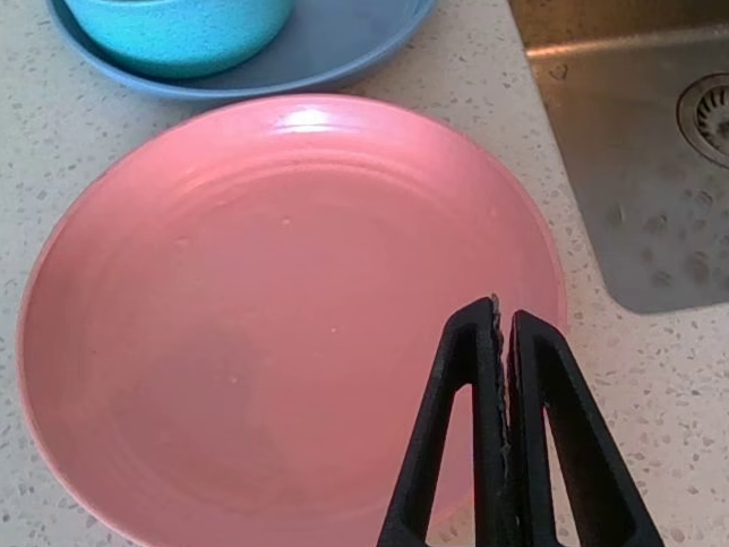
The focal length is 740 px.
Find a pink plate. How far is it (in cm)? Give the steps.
Location: (264, 262)
Endpoints: (101, 520), (436, 122)
Size in the image = √((436 − 101)² + (520 − 122)²) = 520 px
Physical size ≈ 20.5 cm
Distance from the camera = focal length × physical size / size in the image = 740 × 20.5 / 520 = 29.2 cm
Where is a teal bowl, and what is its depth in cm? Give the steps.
Location: (178, 3)
Endpoints: (70, 11), (290, 11)
Size in the image = 290 − 70 = 220 px
Physical size ≈ 9.8 cm
Distance from the camera = focal length × physical size / size in the image = 740 × 9.8 / 220 = 33.0 cm
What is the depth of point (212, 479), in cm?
27.0
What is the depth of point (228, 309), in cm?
30.3
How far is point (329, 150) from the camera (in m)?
0.33
